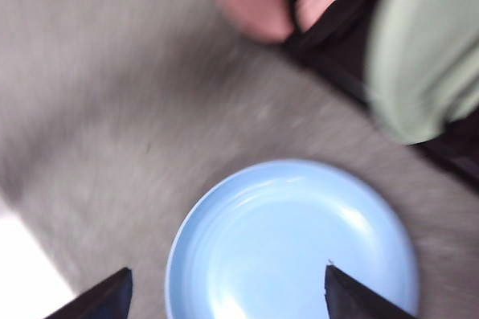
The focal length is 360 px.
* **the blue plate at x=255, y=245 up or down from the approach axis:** down
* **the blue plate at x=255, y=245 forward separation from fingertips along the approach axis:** 179 mm
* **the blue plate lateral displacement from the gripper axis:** 23 mm right
